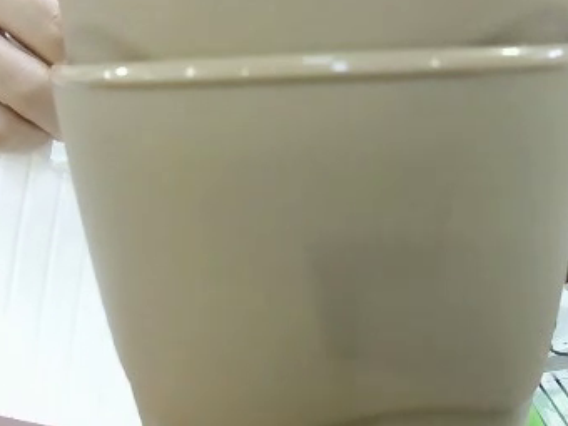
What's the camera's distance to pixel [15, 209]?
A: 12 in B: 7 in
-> B
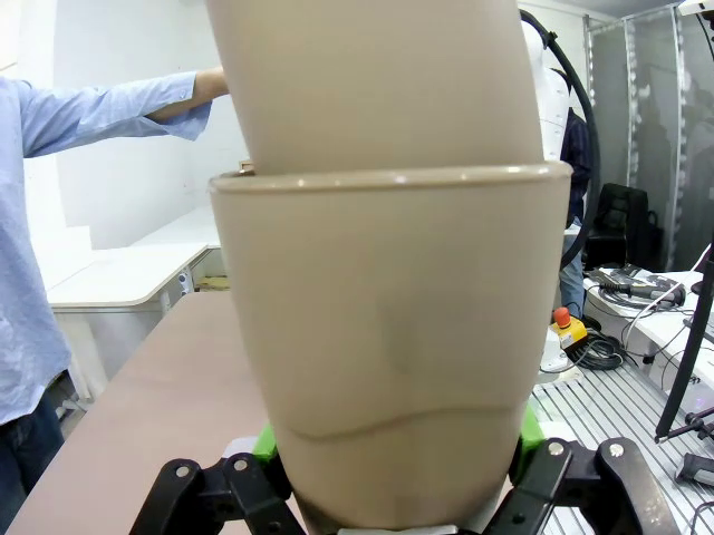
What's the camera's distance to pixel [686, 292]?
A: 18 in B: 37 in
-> B
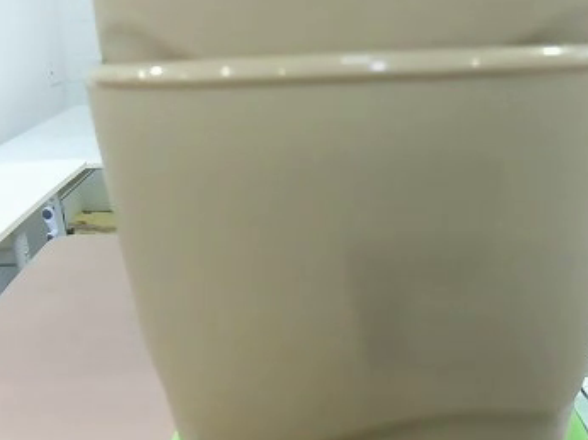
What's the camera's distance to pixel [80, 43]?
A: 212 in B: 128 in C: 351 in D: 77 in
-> B
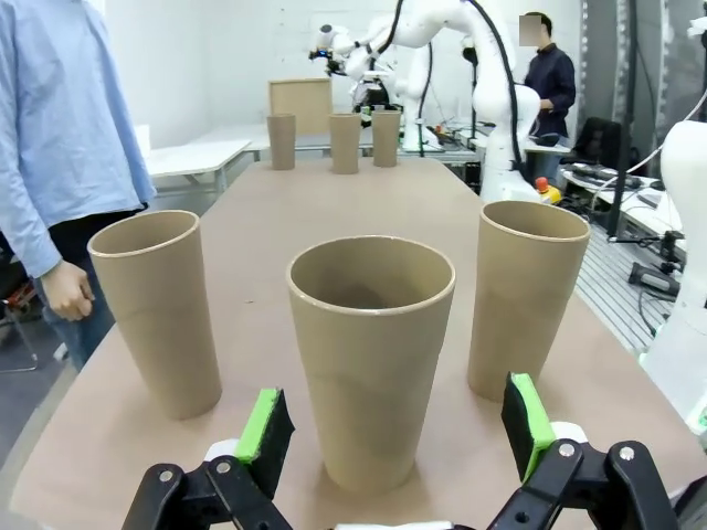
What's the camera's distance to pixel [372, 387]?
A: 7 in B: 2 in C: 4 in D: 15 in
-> A
